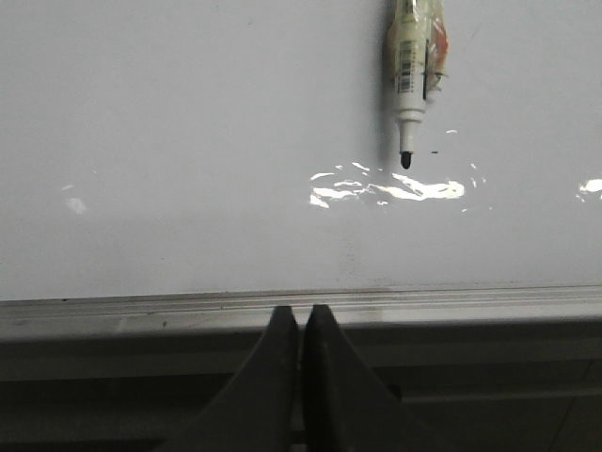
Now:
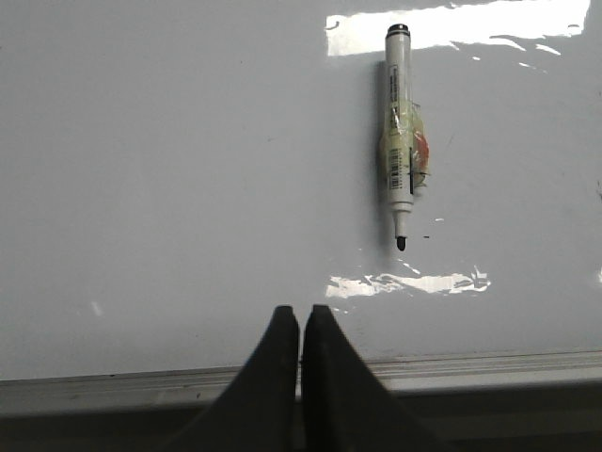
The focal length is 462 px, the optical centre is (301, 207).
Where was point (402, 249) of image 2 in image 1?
[406, 166]
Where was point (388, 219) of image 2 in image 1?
[391, 130]
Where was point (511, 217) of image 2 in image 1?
[535, 131]
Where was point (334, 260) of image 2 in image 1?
[324, 176]
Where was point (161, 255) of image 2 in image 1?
[117, 163]
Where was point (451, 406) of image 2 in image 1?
[444, 338]
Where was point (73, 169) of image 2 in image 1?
[1, 50]
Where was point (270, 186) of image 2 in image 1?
[250, 83]
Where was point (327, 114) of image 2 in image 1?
out of view
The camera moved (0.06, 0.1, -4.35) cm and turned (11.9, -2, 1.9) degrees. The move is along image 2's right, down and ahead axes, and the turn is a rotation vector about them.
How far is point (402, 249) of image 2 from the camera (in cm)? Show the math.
Same point in image 1: (406, 166)
Lens distortion: small
Without the rotation = (406, 166) rotated by (-11.9, 2, -1.9) degrees = (424, 259)
Shift in x = 424 - 402 = 22 px
Pixels from centre = 424 - 301 = 123 px
Depth = (focal length × move right - pixels from centre × move ahead) / shift = (462 × 0.06 - 123 × (-4.35)) / 22 = (27.72 - (-535.05)) / 22 = 562.77 / 22 = 25.6 cm
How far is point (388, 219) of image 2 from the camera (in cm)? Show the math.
Same point in image 1: (391, 130)
Lens distortion: small
Without the rotation = (391, 130) rotated by (-11.9, 2, -1.9) degrees = (406, 223)
Shift in x = 406 - 388 = 18 px
Pixels from centre = 406 - 301 = 105 px
Depth = (focal length × move right - pixels from centre × move ahead) / shift = (462 × 0.06 - 105 × (-4.35)) / 18 = (27.72 - (-456.75)) / 18 = 484.47 / 18 = 26.9 cm
